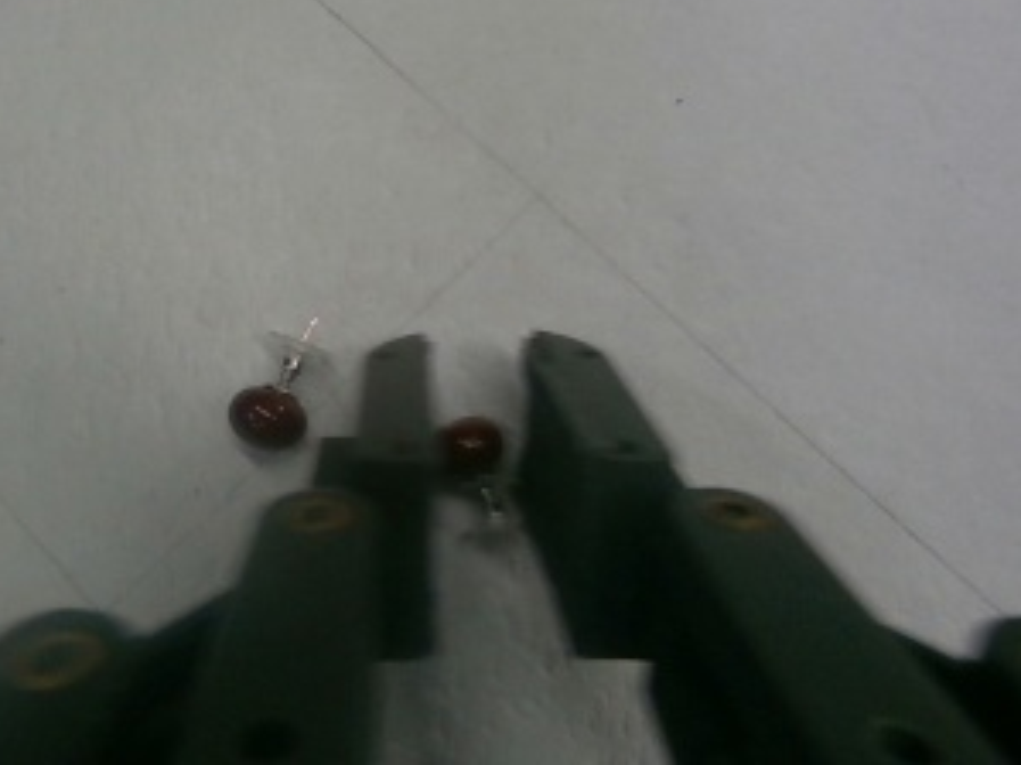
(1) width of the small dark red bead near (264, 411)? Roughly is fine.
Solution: 0.01 meters
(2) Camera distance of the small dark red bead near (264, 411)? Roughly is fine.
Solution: 0.11 meters
